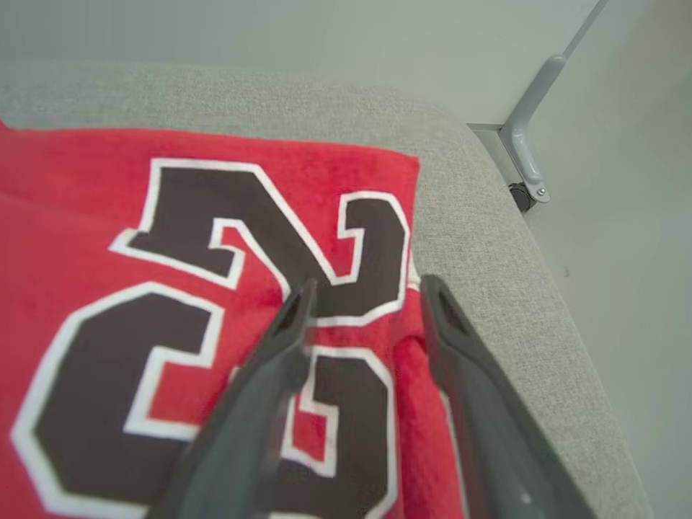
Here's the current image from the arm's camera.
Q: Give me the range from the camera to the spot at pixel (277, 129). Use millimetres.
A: 228
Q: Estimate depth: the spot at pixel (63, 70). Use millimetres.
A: 222
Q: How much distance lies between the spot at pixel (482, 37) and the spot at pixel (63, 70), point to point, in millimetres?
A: 609
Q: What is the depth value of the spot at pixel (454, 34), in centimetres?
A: 57.5
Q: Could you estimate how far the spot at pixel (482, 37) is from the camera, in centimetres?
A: 58.9
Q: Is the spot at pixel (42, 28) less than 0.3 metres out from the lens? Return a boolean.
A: False
